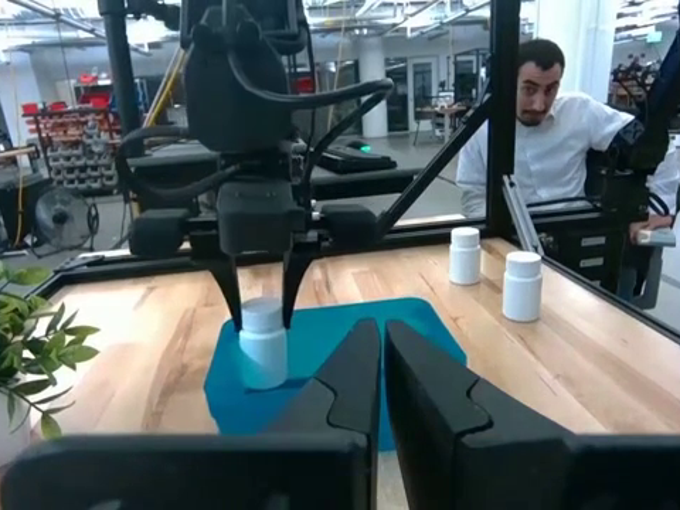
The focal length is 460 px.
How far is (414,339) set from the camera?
92mm

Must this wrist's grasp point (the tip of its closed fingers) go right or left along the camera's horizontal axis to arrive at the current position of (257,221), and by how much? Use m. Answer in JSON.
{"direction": "left", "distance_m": 0.062}

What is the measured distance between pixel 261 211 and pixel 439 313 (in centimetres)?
31.3

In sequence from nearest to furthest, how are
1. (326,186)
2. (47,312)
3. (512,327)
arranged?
(47,312)
(512,327)
(326,186)

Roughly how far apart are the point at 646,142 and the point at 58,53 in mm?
4369

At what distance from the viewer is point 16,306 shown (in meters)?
0.366

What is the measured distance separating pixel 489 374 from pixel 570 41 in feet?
11.674

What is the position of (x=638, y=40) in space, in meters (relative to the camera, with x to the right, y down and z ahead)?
(2.401, -1.727, 3.668)

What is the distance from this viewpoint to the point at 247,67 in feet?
0.819

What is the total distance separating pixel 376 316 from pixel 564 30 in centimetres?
358.6

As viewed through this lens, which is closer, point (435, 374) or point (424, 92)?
point (435, 374)

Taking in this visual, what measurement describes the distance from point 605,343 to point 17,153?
4.135m

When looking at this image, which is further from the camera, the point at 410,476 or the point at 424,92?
the point at 424,92

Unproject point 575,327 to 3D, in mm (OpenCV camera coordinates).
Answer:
(248, 77, 479)

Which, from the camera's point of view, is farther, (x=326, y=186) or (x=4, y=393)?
(x=326, y=186)

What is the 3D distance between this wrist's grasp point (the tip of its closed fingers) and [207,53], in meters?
0.203

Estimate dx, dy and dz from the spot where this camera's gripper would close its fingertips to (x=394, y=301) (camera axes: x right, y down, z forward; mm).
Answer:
(42, 24, 326)

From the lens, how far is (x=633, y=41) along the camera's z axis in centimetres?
367.4

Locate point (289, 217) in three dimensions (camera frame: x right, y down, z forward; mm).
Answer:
(-32, -24, 295)

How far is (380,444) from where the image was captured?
0.332 meters

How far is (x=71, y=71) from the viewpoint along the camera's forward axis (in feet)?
12.412

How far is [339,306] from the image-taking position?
16.99 inches

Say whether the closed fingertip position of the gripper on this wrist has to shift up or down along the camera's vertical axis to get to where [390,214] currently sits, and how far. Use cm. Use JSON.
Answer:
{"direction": "up", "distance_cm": 8.7}

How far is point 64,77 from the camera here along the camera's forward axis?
3.796m

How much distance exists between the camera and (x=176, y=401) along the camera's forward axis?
16.35 inches

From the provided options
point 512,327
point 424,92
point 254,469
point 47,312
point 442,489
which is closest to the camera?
point 254,469

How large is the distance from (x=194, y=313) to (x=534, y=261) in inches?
16.08
